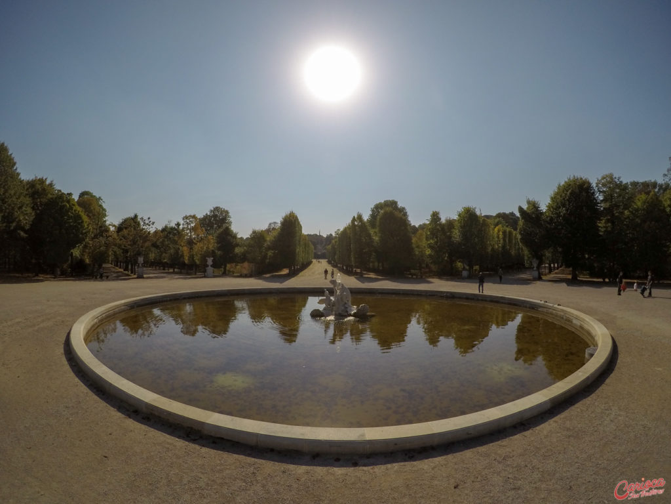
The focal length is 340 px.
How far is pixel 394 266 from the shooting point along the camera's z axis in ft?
138

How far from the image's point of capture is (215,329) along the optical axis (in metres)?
14.8

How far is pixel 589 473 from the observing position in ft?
15.1

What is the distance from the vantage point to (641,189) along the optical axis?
62.7m

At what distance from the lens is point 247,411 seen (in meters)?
7.34

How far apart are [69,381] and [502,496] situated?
888cm

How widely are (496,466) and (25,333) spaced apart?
1425 centimetres

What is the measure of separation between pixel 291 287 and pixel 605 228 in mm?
30611

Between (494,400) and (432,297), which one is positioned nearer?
(494,400)

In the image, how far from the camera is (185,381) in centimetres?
899

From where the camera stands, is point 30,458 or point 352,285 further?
point 352,285

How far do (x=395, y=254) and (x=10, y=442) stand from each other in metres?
38.3

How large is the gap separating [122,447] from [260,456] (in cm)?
212

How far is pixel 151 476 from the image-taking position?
4.51 m

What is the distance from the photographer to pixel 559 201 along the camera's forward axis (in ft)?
117

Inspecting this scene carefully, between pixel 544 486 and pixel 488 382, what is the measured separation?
4933 mm

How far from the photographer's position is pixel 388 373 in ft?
31.6

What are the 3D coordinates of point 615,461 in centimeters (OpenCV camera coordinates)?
(400, 298, 488)

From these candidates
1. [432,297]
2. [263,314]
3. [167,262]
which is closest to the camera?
[263,314]

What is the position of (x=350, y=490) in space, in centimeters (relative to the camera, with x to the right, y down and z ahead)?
(19, 303, 434)

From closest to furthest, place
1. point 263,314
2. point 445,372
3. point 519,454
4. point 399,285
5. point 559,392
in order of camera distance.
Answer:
point 519,454 → point 559,392 → point 445,372 → point 263,314 → point 399,285

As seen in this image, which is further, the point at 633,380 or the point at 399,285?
the point at 399,285

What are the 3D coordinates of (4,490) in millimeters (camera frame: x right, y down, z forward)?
(-4046, 2910, 4172)
